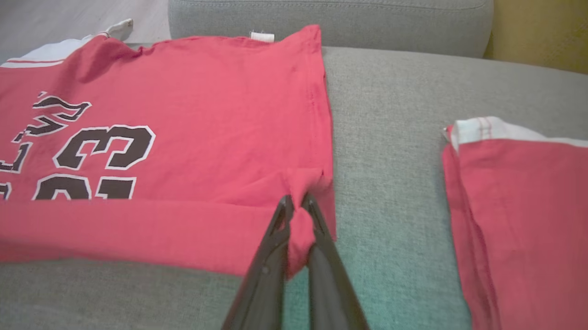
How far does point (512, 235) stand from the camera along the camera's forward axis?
105 millimetres

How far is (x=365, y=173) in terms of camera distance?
0.514ft

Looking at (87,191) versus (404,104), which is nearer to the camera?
(87,191)

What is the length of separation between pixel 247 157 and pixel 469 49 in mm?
403

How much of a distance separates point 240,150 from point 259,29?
297mm

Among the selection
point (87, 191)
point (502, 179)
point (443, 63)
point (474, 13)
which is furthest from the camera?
point (474, 13)

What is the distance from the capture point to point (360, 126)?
17.6 cm

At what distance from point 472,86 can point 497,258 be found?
0.168m

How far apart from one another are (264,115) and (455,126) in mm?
130

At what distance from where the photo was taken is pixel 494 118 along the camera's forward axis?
4.93 inches

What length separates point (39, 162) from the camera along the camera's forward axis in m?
0.169

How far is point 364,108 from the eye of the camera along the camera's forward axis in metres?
0.185

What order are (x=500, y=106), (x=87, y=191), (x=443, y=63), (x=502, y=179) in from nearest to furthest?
(x=502, y=179) < (x=87, y=191) < (x=500, y=106) < (x=443, y=63)

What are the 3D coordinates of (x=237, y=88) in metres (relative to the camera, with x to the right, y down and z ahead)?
(-0.051, -0.085, 0.203)

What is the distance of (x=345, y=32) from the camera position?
342 millimetres

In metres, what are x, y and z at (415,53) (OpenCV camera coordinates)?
(0.131, -0.140, 0.241)

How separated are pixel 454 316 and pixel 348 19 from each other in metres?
0.381

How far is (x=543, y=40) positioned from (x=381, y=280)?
0.427 metres

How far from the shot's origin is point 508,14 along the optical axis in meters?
0.337

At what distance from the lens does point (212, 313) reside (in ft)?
0.414

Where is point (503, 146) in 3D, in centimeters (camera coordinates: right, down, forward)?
(11.5, -2.0, 12.1)

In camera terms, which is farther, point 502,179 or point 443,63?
point 443,63

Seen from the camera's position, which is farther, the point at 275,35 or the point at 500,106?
the point at 275,35
